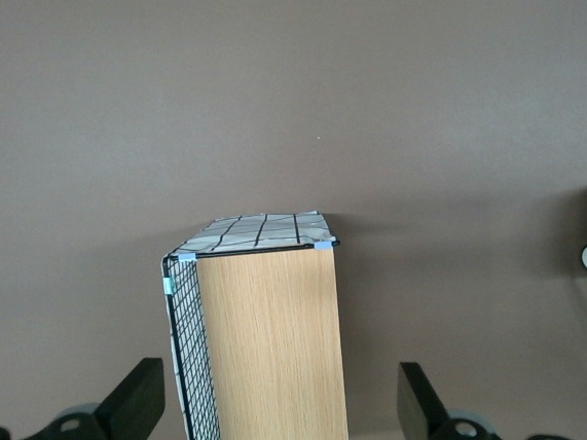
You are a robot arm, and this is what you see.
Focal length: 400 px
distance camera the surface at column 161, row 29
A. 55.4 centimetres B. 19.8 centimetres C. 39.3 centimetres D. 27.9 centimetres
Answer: A. 55.4 centimetres
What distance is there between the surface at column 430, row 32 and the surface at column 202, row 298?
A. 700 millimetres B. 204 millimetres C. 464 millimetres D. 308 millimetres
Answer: C. 464 millimetres
